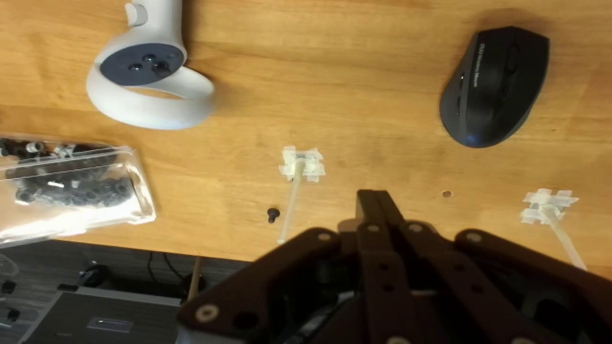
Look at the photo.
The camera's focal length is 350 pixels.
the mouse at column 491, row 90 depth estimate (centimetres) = 25.9
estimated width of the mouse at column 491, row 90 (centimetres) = 6.1
